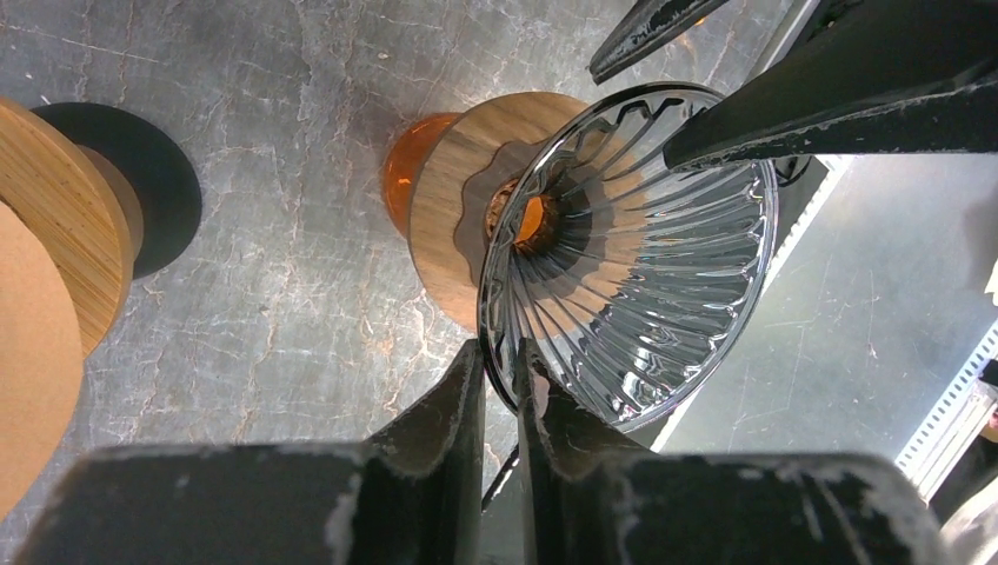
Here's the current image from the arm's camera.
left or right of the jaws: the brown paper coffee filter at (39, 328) left
